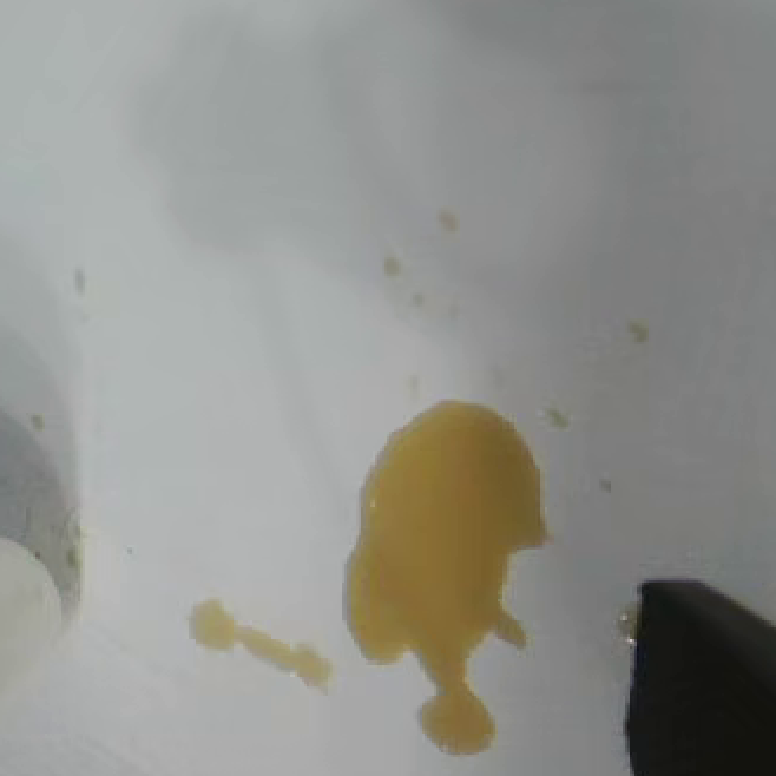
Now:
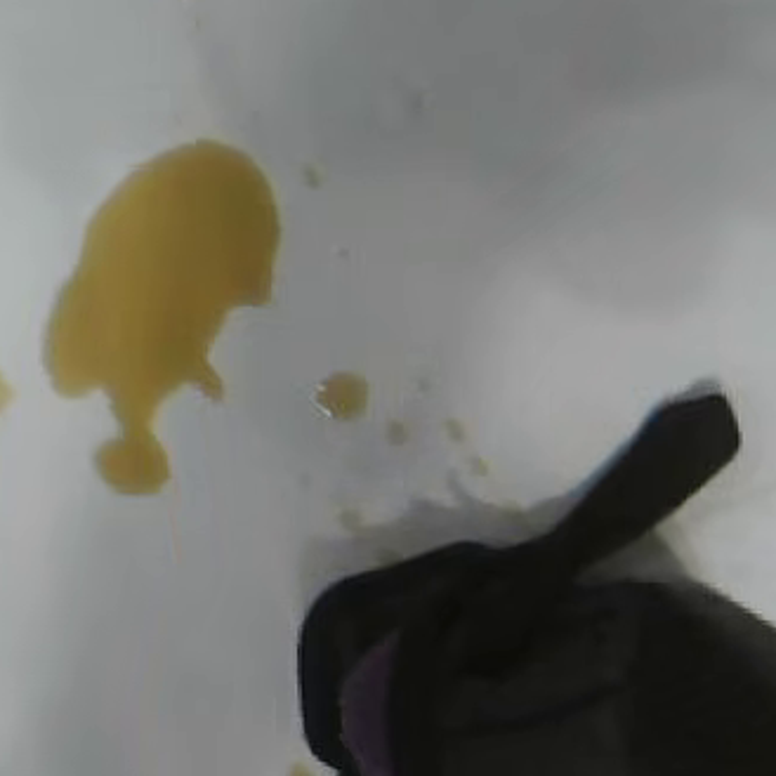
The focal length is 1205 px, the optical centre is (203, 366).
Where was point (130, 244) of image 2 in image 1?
[404, 508]
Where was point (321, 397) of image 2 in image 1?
[624, 627]
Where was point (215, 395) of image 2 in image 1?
[518, 641]
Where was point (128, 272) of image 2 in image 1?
[407, 535]
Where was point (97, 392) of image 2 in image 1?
[407, 655]
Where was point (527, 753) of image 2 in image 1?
out of view
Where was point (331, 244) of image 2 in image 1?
[594, 477]
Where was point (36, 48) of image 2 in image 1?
[283, 349]
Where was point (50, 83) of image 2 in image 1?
[301, 377]
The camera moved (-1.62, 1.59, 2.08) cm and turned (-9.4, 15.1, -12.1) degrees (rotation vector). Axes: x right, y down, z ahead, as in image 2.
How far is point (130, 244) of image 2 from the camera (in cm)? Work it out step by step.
Match in image 1: (404, 508)
Lens distortion: small
Corrected for the turn = (404, 508) rotated by (9.4, -15.1, 12.1) degrees = (73, 315)
Shift in y = 315 - 244 = 71 px
Pixels from centre = 315 - 366 = -51 px
Depth = (focal length * move down - pixels from centre * move ahead) / shift = (1205 * 1.59 - (-51) * 2.08) / 71 = (1915.95 - (-106.08)) / 71 = 2022.03 / 71 = 28.5 cm
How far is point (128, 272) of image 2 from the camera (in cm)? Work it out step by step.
Match in image 1: (407, 535)
Lens distortion: small
Corrected for the turn = (407, 535) rotated by (9.4, -15.1, 12.1) degrees = (70, 341)
Shift in y = 341 - 272 = 69 px
Pixels from centre = 341 - 366 = -25 px
Depth = (focal length * move down - pixels from centre * move ahead) / shift = (1205 * 1.59 - (-25) * 2.08) / 69 = (1915.95 - (-52)) / 69 = 1967.95 / 69 = 28.5 cm
